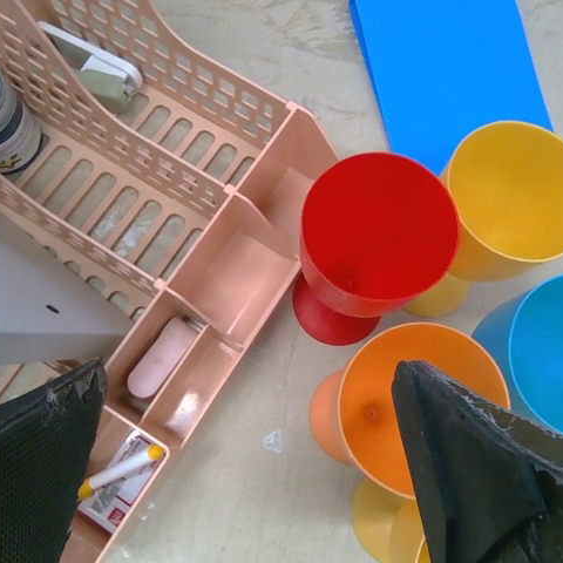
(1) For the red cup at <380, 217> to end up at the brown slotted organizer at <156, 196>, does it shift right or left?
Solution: left
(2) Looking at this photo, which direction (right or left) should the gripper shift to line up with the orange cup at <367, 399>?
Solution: right
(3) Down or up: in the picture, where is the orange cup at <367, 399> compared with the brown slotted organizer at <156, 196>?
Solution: down
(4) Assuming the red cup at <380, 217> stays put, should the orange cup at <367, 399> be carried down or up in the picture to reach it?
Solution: up
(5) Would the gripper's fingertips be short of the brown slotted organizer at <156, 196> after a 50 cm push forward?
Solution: no
